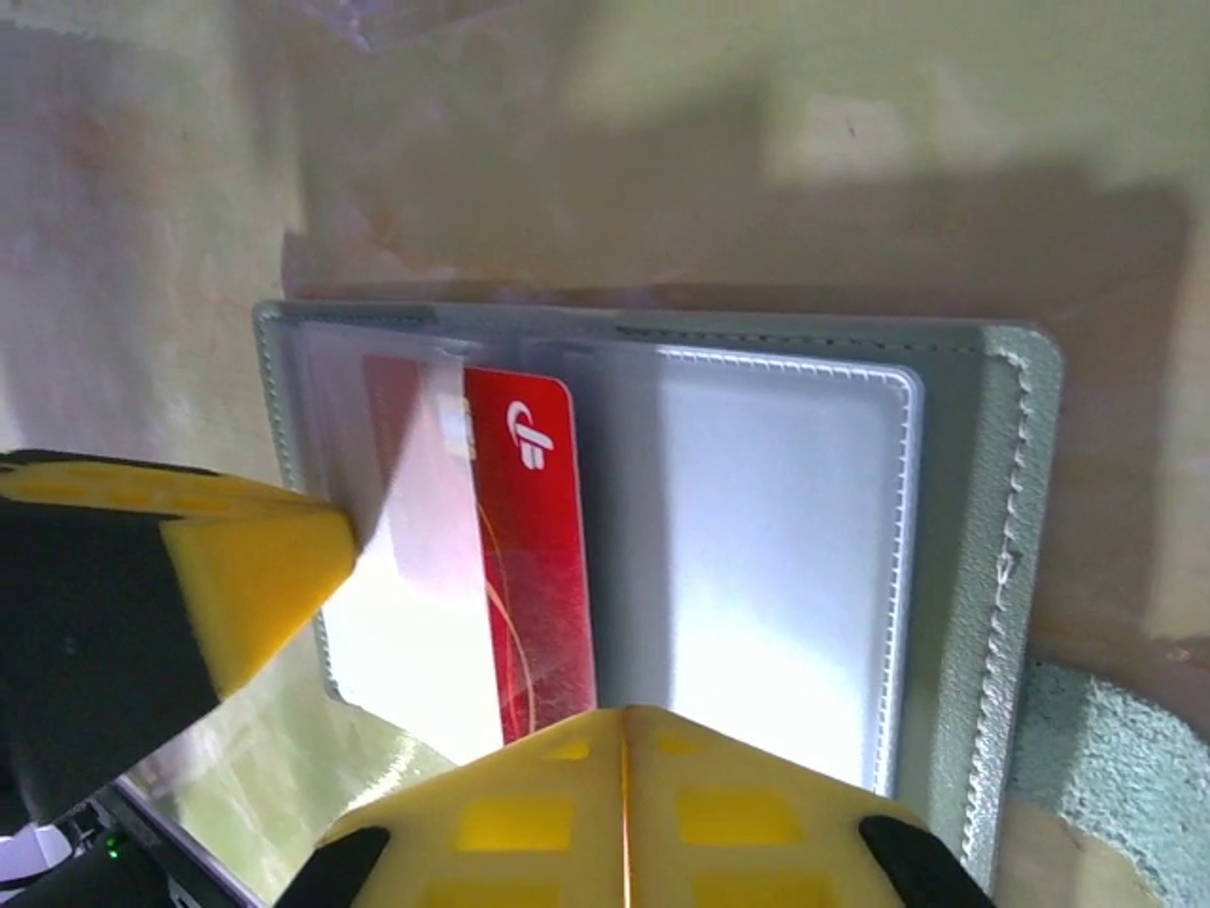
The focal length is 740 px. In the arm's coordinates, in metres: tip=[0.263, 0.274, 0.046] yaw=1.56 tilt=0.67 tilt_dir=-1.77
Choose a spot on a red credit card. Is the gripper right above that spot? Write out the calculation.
Red credit card: at (522, 424)
Going straight down, the gripper lands at: (737, 640)
Error right in the picture ~ -0.034 m
Error up in the picture ~ 0.032 m
Picture right, in the arm's axes = (cos(yaw), sin(yaw)) = (cos(1.56), sin(1.56)) = (0.011, 1.000)
Picture up, in the arm's axes = (-sin(yaw), cos(yaw)) = (-1.000, 0.011)
Move = error right * picture right + error up * picture up = -0.034 * (0.011, 1.000) + 0.032 * (-1.000, 0.011) = (-0.032, -0.034) m
Target = tip + move = (0.263, 0.274) + (-0.032, -0.034) = (0.231, 0.240) m
Length of the move = sqrt((-0.032)**2 + (-0.034)**2) = 0.047 m
Lined up (within 0.02 m)? 0.047 >= 0.02, so no
